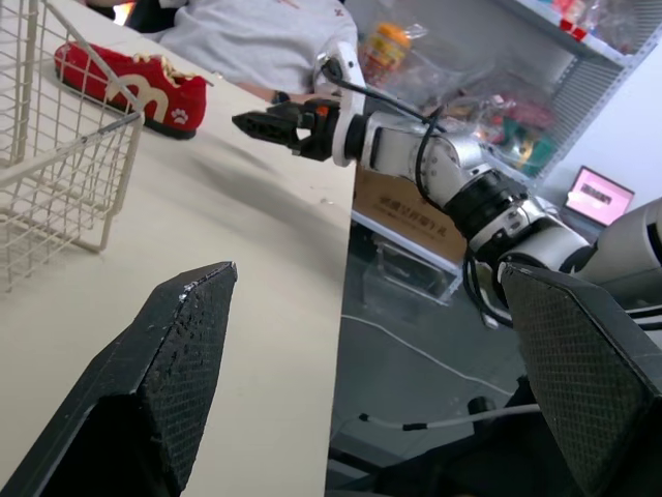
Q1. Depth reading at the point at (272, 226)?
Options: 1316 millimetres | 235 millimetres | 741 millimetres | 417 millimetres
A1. 417 millimetres

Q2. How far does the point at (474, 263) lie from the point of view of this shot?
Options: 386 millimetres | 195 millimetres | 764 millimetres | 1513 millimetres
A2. 386 millimetres

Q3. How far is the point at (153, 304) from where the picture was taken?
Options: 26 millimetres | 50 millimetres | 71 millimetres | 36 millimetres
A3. 71 millimetres

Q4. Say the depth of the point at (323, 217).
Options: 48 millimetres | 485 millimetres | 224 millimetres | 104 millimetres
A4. 485 millimetres

